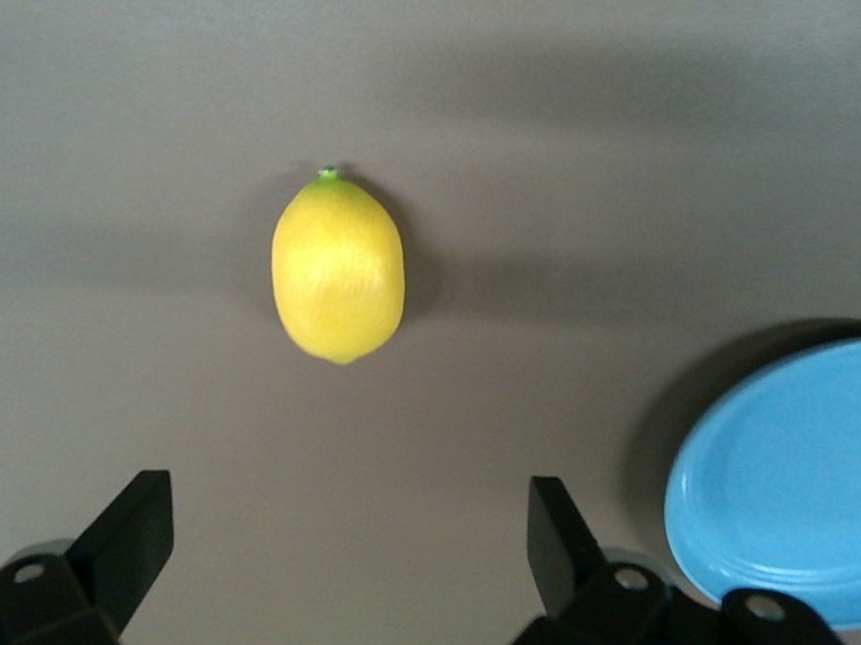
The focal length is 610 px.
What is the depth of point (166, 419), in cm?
36.5
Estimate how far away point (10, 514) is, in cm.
40.3
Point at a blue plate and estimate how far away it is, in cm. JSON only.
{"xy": [775, 492], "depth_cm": 35.1}
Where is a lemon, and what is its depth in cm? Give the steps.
Pixel: (338, 269)
Edge pixels: (338, 172), (338, 363)
Apparent size = 363 - 172 = 191 px
Actual size ≈ 8.9 cm
Distance from the camera = focal length * actual size / apparent size = 610 * 8.9 / 191 = 28.4 cm
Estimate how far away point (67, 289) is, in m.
0.34
